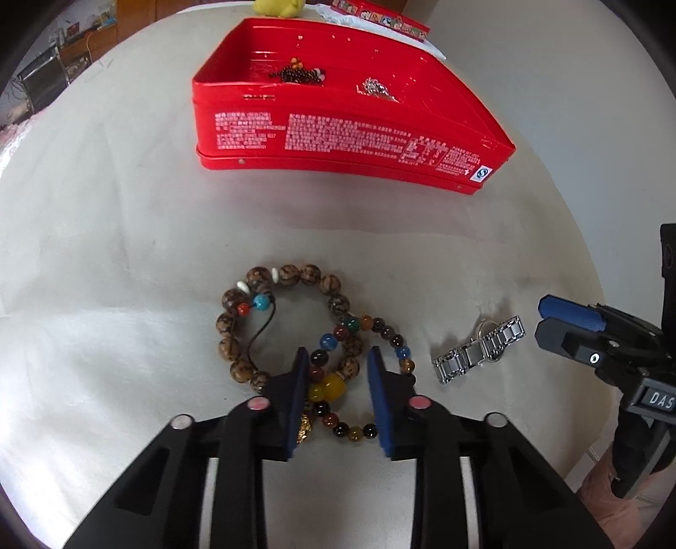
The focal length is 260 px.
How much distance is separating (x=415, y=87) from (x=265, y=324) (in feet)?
1.229

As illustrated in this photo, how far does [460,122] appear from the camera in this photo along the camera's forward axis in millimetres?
223

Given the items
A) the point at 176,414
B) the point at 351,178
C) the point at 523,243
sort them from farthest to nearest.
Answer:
the point at 523,243 > the point at 351,178 > the point at 176,414

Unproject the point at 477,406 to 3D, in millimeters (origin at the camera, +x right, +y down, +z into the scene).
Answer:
(92, 79, 140)

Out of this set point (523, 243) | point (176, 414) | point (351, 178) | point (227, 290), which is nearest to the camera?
point (176, 414)

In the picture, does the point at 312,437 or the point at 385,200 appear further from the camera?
the point at 385,200

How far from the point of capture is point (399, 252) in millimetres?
165

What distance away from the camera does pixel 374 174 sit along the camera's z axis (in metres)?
0.183

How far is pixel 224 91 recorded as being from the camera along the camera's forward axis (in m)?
0.098

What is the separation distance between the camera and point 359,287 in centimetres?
14.8

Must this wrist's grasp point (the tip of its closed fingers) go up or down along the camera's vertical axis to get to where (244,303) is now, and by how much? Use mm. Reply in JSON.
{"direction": "up", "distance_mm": 27}

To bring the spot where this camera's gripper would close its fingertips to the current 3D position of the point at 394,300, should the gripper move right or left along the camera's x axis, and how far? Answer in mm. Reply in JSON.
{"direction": "right", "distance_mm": 34}

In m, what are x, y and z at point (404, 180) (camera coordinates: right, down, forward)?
(0.054, -0.087, 0.192)

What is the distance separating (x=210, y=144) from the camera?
0.430 feet

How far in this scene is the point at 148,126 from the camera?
0.487 ft

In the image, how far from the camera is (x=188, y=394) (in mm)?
102

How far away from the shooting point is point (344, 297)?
5.40 inches

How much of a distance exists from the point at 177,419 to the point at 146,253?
102 mm

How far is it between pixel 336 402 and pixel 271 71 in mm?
336

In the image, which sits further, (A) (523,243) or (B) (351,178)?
(A) (523,243)

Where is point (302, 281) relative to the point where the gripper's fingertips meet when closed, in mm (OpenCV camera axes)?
(-18, -38, 4)

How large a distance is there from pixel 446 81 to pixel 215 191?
295 millimetres

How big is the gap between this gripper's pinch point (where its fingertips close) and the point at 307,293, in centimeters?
3.6

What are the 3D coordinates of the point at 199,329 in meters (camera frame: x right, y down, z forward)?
(-0.069, 0.021, 0.114)

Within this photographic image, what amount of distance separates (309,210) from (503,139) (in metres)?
0.192

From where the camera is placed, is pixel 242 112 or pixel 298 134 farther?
pixel 298 134

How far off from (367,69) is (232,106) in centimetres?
27.2
